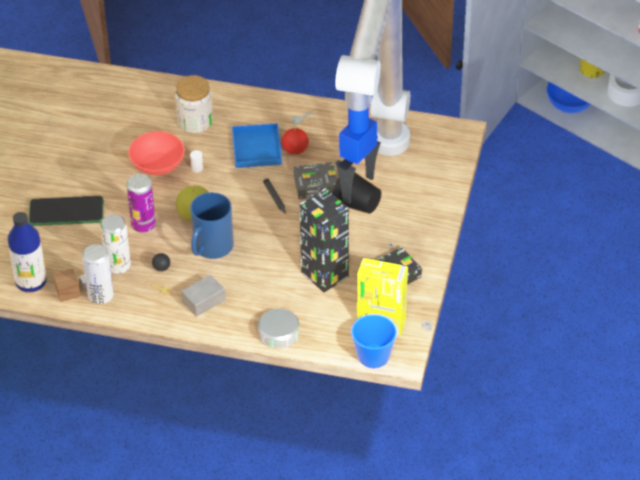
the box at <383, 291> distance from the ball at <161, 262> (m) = 0.5
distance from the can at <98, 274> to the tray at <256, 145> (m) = 0.6
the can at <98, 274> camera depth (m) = 4.2
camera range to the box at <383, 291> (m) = 4.1
